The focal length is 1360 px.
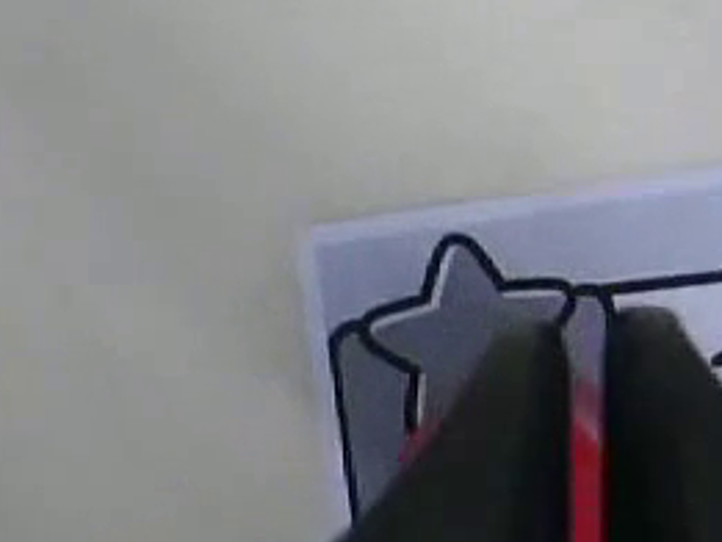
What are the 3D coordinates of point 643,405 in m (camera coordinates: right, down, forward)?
(0.020, 0.010, 0.098)

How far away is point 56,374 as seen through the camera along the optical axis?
0.271 m

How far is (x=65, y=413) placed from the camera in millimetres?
272

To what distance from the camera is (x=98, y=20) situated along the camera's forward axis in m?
0.266

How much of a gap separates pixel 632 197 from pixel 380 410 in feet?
0.203

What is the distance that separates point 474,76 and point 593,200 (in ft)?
0.107

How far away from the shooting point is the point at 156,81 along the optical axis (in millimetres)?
265

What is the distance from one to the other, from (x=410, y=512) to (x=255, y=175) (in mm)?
182

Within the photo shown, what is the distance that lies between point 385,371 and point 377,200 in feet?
0.105

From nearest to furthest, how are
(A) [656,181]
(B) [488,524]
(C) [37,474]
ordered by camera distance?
(B) [488,524] < (A) [656,181] < (C) [37,474]

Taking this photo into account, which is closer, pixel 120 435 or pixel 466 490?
pixel 466 490

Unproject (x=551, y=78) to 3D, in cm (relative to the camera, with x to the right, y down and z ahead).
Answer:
(3.6, -3.6, 25.3)

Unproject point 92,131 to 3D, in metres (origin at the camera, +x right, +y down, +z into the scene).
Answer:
(-0.051, -0.027, 0.267)

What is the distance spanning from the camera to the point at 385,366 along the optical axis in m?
0.262

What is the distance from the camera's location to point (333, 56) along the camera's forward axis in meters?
0.260

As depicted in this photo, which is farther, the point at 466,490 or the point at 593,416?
the point at 593,416

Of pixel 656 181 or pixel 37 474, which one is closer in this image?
pixel 656 181

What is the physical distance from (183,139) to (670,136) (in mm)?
93

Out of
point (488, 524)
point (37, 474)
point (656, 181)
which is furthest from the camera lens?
point (37, 474)

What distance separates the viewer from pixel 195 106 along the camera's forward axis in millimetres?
264

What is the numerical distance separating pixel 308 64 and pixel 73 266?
5.8 centimetres

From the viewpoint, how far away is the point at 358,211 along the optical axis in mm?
261

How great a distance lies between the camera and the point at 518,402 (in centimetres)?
9.9
